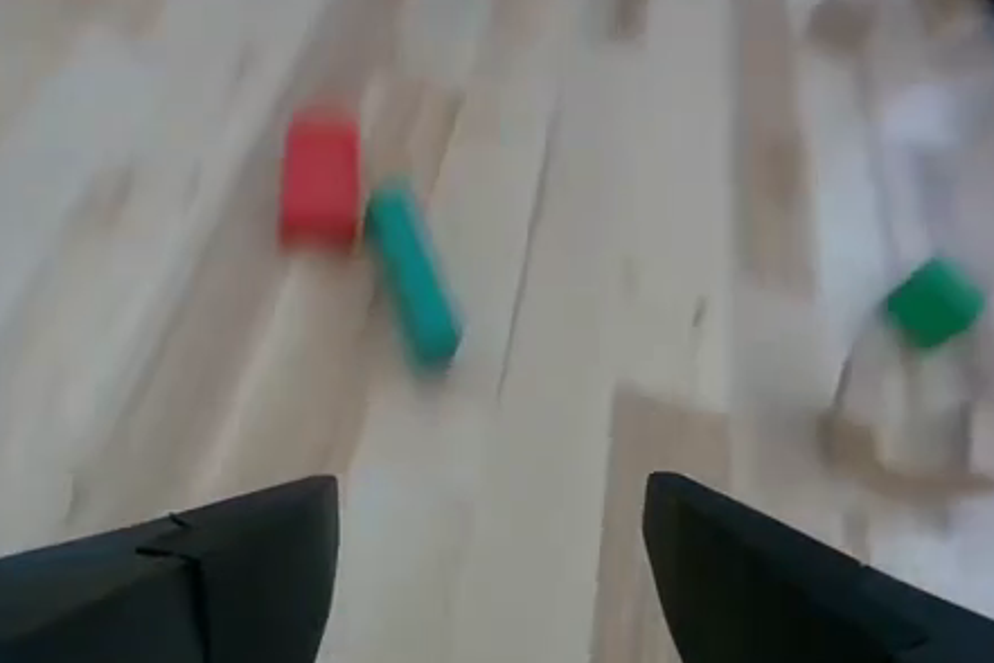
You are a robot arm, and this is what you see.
At what distance from the camera does the red block at x=321, y=145 appear in inches? Roughly is fine. Use a full sentence. -> The distance from the camera to the red block at x=321, y=145 is 12 in.
I need the distance from the fingertips to the green half-round block at x=938, y=298. Answer in inches. Roughly is fine. Use a full sentence. -> Right now, the green half-round block at x=938, y=298 is 11 in from the gripper tips.
What move in the plane normal to the approach direction makes the tool tip face the red block at x=321, y=145 head-on in inches? Roughly is fine. Use a full sentence. -> For the TCP to aim directly at the red block at x=321, y=145, the required in-plane correction is 2 in left and 2 in up.
How far forward until the jaws are level with the teal block at x=397, y=231 in inches? Roughly is fine. Use a full sentence. -> The approach depth from the fingertips to the teal block at x=397, y=231 is about 7 in.
